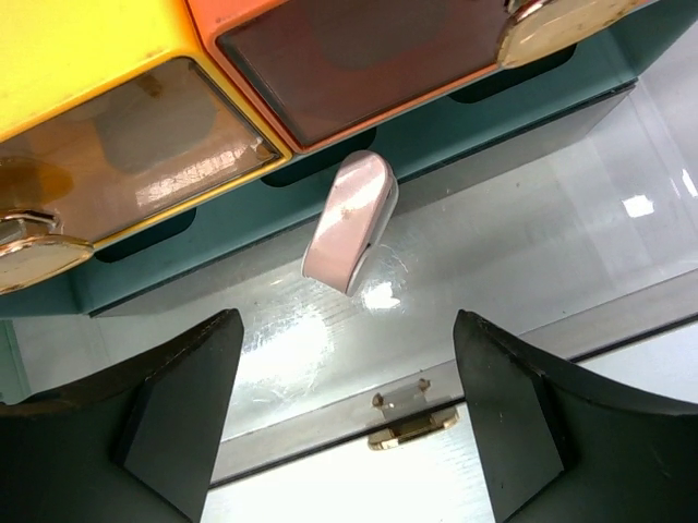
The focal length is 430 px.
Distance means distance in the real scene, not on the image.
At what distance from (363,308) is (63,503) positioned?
252 millimetres

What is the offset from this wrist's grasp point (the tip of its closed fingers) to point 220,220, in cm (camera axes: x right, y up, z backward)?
(-6.8, 4.2, -8.7)

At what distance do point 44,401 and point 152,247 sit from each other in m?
0.184

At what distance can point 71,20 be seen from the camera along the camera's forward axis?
92 mm

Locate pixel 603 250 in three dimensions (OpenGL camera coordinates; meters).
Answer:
(0.173, 0.006, -0.286)

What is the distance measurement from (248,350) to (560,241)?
0.234 metres

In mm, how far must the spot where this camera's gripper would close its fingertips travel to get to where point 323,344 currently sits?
168

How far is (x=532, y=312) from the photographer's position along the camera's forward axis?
11.42 inches

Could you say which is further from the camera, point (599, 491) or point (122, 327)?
point (122, 327)

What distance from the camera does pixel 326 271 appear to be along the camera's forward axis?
0.198 meters

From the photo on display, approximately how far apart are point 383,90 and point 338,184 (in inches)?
2.45

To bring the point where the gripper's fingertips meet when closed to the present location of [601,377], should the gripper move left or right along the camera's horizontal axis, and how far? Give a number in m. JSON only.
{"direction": "right", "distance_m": 0.052}

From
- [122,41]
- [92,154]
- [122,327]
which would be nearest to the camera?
[122,41]

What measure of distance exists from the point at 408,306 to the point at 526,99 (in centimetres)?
15.2

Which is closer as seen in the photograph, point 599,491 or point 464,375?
point 599,491

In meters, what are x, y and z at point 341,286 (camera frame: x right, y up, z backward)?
(-0.001, -0.012, -0.200)

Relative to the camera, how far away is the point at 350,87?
0.126m

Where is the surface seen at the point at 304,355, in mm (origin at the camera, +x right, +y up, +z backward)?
(-29, -70, -313)

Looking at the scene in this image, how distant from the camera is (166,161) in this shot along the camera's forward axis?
0.128 m

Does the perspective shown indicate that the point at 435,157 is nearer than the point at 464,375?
No

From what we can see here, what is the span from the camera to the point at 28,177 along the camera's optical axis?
0.110 meters

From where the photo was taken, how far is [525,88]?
0.214 metres

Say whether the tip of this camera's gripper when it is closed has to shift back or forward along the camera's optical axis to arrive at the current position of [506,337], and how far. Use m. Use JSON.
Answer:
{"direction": "back", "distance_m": 0.037}

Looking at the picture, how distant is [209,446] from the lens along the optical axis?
0.382 feet

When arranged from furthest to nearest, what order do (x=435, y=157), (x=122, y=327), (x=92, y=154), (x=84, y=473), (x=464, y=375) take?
(x=122, y=327) > (x=435, y=157) > (x=464, y=375) > (x=92, y=154) > (x=84, y=473)

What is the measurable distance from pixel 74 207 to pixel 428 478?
271mm

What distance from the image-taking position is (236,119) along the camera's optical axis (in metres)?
0.120
